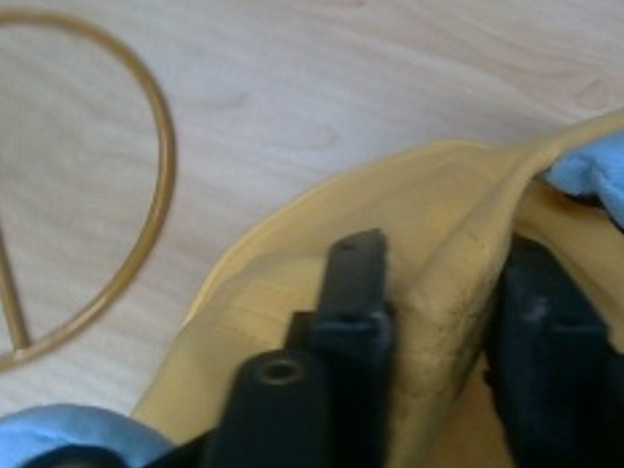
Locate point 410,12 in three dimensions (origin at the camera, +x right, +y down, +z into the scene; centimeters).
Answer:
(4.3, -9.6, 25.2)

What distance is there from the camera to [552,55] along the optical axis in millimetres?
235

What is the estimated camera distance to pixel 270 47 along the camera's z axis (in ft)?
0.84

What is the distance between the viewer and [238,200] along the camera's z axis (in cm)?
23.7

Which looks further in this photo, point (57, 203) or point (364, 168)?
point (57, 203)

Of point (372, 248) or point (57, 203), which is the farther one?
point (57, 203)

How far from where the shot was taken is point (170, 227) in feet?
0.78

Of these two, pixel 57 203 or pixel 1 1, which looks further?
pixel 1 1

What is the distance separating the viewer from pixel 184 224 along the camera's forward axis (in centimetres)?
23.7

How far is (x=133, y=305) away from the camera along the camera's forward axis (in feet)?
0.76

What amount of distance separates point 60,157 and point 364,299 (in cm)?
21.0

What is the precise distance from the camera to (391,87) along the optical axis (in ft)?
0.79

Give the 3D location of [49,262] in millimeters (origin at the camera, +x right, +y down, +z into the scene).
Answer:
(-102, 11, 241)

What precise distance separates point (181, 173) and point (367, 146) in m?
0.08

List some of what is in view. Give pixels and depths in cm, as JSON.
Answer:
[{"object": "yellow cap", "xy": [447, 318], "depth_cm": 8.7}]

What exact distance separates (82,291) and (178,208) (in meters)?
0.05

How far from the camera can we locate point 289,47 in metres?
0.26

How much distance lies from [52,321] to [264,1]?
0.524 feet
